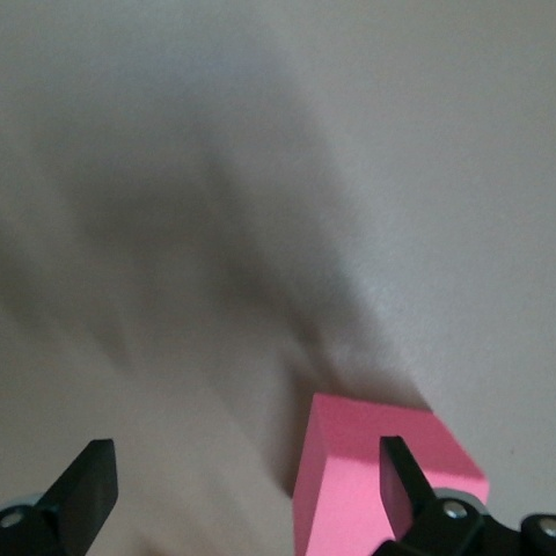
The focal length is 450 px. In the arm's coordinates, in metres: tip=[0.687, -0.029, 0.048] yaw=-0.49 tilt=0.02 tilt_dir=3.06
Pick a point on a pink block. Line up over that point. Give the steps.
Pink block: at (341, 520)
Spot straight below the gripper: (256, 392)
Offset right in the image: about 0.032 m
Offset up in the image: about -0.027 m
Image right, in the arm's axes = (cos(yaw), sin(yaw)) = (cos(-0.49), sin(-0.49)) = (0.882, -0.471)
Image up, in the arm's axes = (-sin(yaw), cos(yaw)) = (0.471, 0.882)
Move = offset right * image right + offset up * image up = 0.032 * (0.882, -0.471) + (-0.027) * (0.471, 0.882) = (0.016, -0.039) m
New position = tip + move = (0.687, -0.029) + (0.016, -0.039) = (0.703, -0.068) m
Length of the move = sqrt(0.016^2 + (-0.039)^2) = 0.042 m
Lined up to begin with (within 0.02 m)? 0.042 >= 0.02, so no
